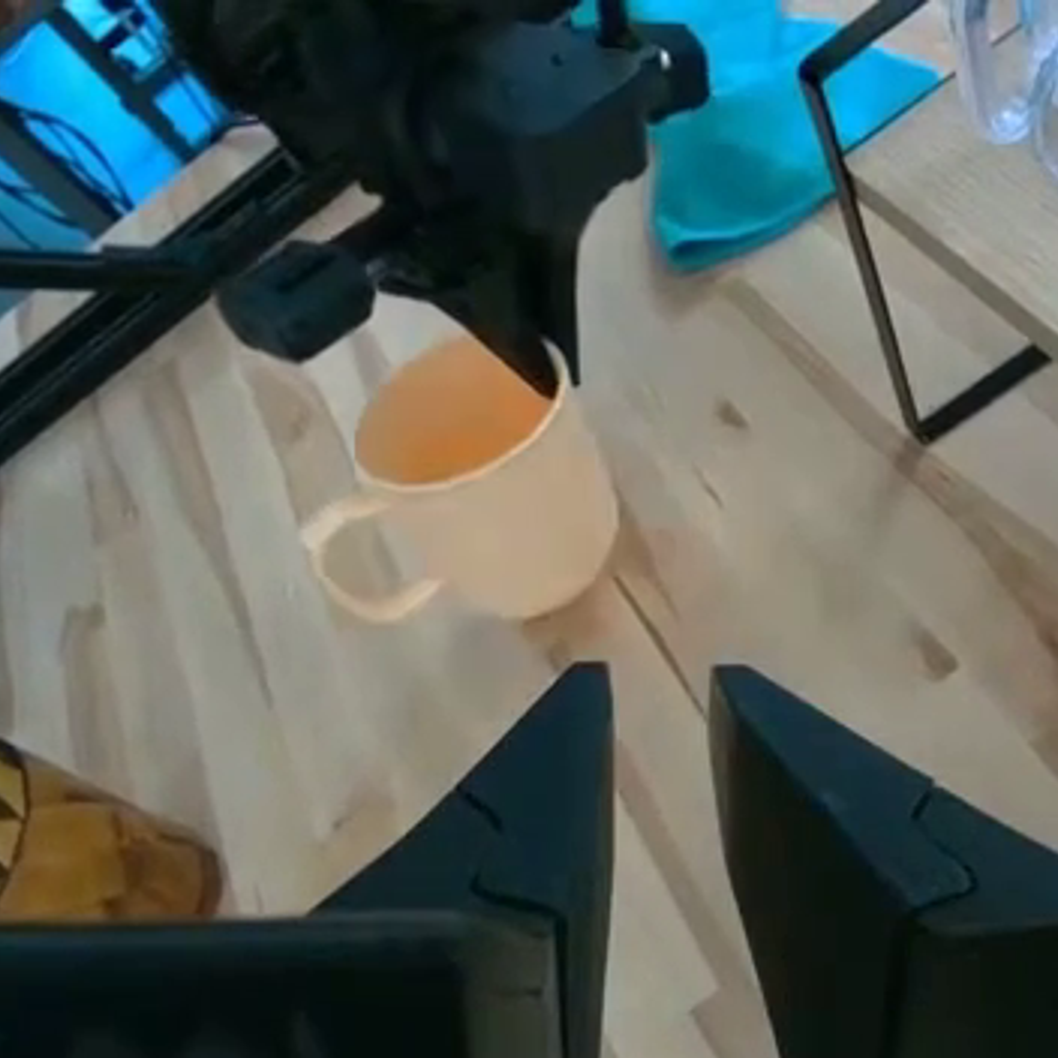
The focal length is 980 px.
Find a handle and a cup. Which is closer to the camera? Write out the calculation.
Handle: pixel (1005, 109), depth ≈ 21.0 cm
Cup: pixel (479, 485), depth ≈ 34.6 cm
Depths: 21.0 < 34.6
Closer to the camera: handle
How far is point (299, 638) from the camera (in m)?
0.493
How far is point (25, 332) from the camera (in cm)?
76.8
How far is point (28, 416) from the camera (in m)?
0.696
